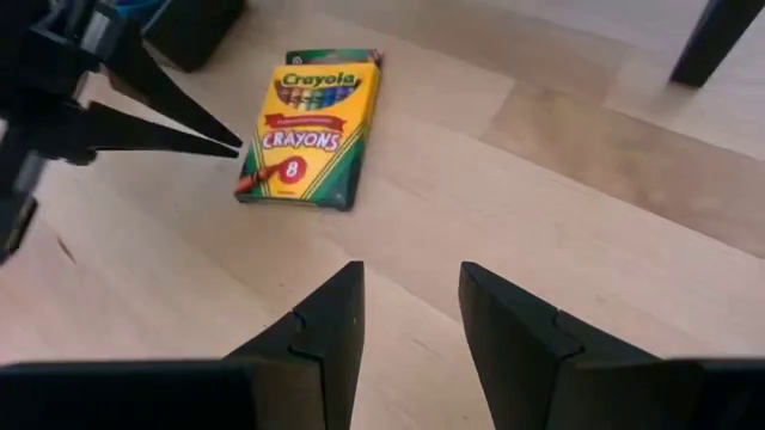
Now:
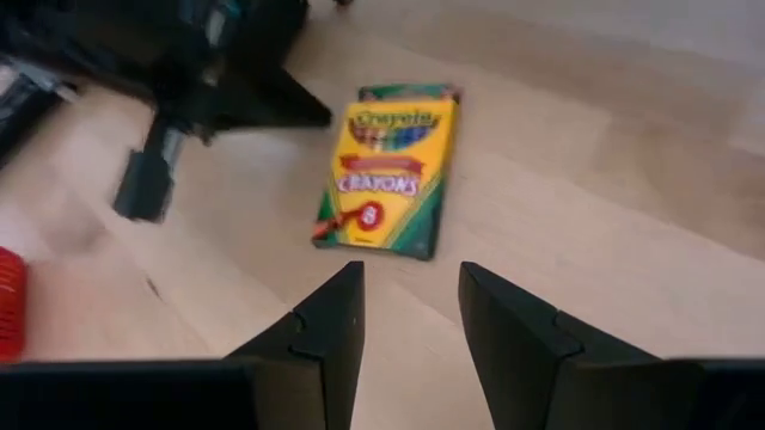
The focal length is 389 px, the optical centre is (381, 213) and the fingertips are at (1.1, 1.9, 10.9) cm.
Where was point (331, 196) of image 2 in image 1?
[255, 152]
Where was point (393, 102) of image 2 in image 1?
[319, 65]
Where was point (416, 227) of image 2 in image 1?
[335, 179]
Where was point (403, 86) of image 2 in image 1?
[329, 51]
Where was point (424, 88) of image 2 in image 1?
[349, 53]
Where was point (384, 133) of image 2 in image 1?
[308, 93]
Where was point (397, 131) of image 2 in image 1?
[321, 92]
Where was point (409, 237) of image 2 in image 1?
[328, 188]
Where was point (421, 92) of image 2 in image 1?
[345, 57]
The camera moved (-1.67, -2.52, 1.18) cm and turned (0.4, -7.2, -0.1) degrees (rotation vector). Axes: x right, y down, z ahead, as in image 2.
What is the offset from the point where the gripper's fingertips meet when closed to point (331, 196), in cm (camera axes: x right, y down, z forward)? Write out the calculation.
Same point in image 1: (255, 152)
Lens distortion: small
Without the rotation = (255, 152) rotated by (-0.4, 7.2, 0.1) degrees = (307, 156)
Disparity in y = 156 − 196 = -40 px
Pixels from centre = 156 − 213 = -57 px
Depth = (focal length × move down − pixels from centre × move ahead) ÷ disparity = (389 × (-2.52) − (-57) × 1.18) ÷ (-40) = (-980.28 − (-67.26)) ÷ (-40) = -913.02 ÷ (-40) = 22.8 cm
Right of the camera = (x − centre x) × depth ÷ focal length = (331 − 381) × 22.8 ÷ 389 = -2.9 cm
Down from the camera = (y − centre y) × depth ÷ focal length = (196 − 213) × 22.8 ÷ 389 = -1.0 cm
From the fingertips = (right, down, depth) − fingertips = (-2.9, -1.0, 22.8) − (1.1, 1.9, 10.9) = (-4.0, -2.9, 11.9) cm
Would closing now pinch that exact spot? no
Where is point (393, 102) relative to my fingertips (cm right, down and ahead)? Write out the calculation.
Same point in image 1: (319, 65)
Lens distortion: small
Without the rotation = (319, 65) rotated by (-0.4, 7.2, 0.1) degrees = (369, 70)
Disparity in y = 70 − 102 = -32 px
Pixels from centre = 70 − 213 = -143 px
Depth = (focal length × move down − pixels from centre × move ahead) ÷ disparity = (389 × (-2.52) − (-143) × 1.18) ÷ (-32) = (-980.28 − (-168.74)) ÷ (-32) = -811.54 ÷ (-32) = 25.4 cm
Right of the camera = (x − centre x) × depth ÷ focal length = (393 − 381) × 25.4 ÷ 389 = 0.8 cm
Down from the camera = (y − centre y) × depth ÷ focal length = (102 − 213) × 25.4 ÷ 389 = -7.2 cm
From the fingertips = (right, down, depth) − fingertips = (0.8, -7.2, 25.4) − (1.1, 1.9, 10.9) = (-0.3, -9.1, 14.5) cm
Would closing now pinch that exact spot? no
